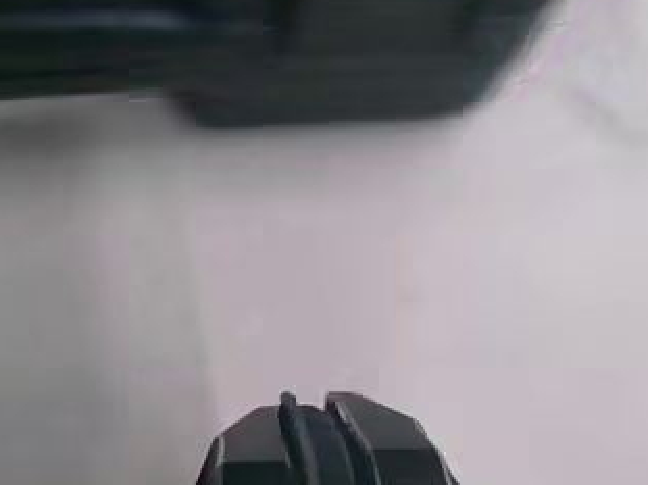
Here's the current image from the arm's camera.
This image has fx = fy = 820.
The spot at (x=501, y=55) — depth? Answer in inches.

6.3 inches.

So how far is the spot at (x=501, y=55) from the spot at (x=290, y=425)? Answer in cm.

10.3 centimeters.

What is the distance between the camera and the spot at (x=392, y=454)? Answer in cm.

7.2 centimeters.

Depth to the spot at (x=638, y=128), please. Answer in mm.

180 millimeters.

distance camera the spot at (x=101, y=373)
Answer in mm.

144 millimeters.

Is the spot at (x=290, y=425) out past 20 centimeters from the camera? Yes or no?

No.

